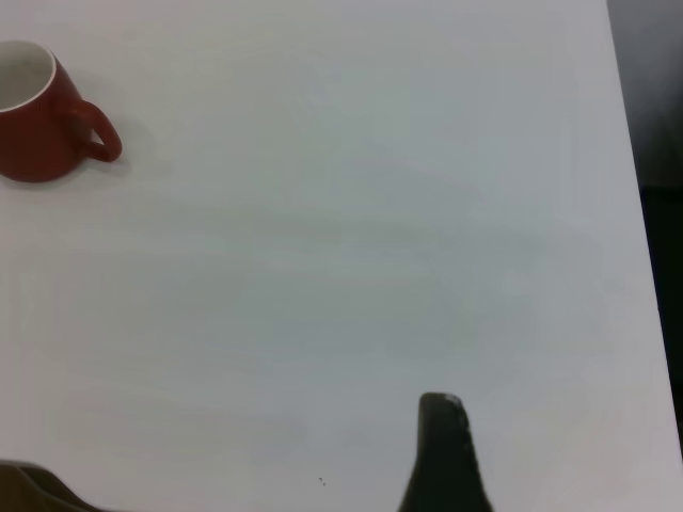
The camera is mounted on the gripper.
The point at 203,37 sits 64.0 centimeters from the camera.
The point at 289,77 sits 61.7 centimeters from the camera.
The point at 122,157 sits 56.9 centimeters from the camera.
